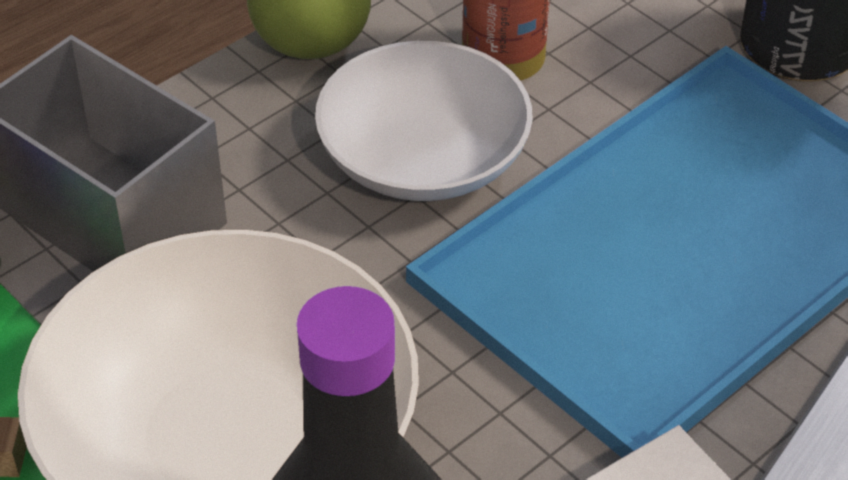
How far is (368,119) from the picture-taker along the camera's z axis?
3.333 ft

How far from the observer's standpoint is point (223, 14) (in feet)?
6.681

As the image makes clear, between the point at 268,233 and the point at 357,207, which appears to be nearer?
the point at 268,233

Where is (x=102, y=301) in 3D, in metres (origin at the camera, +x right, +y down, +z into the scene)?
(-0.164, 0.031, 0.882)

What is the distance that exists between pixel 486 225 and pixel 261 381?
0.523ft

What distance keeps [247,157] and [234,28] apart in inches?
40.98

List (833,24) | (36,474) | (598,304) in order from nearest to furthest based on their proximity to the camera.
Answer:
1. (36,474)
2. (598,304)
3. (833,24)

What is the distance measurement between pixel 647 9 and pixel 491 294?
26.3cm

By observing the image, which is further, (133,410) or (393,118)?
(393,118)

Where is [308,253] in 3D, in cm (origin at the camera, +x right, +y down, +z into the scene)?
(-6.0, 0.7, 89.3)

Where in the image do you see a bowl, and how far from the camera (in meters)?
(423, 119), 1.021 meters

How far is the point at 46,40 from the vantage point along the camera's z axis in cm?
200.4

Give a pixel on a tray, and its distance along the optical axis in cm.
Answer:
[660,253], 95.0 cm

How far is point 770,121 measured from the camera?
3.351ft

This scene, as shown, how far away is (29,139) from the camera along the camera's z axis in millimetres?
901

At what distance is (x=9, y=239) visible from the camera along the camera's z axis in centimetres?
96.0

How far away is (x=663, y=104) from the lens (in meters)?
1.028

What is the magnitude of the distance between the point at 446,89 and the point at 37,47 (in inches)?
42.53

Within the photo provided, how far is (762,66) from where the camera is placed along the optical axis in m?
1.051
